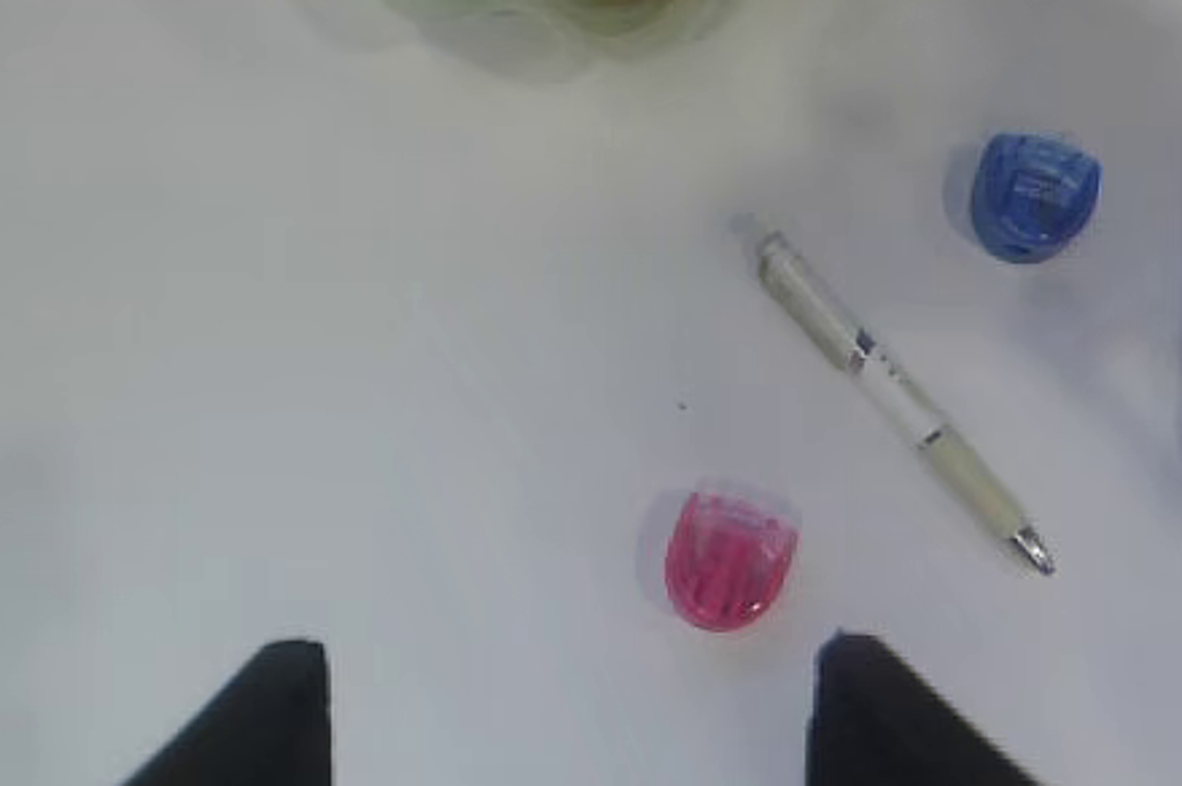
Once the image is turned upside down by a half-turn rotation, is the blue sharpener at (1037, 184) on the left or right of the pink sharpener at (733, 547)?

left

With y measured upward from the image's bottom edge, which of the blue sharpener at (1037, 184) or the pink sharpener at (733, 547) comes first when sorting by y descending?

the blue sharpener

Starting your eye at the blue sharpener at (1037, 184) in the image and moving it to the pink sharpener at (733, 547), does your gaze move right or left?

left

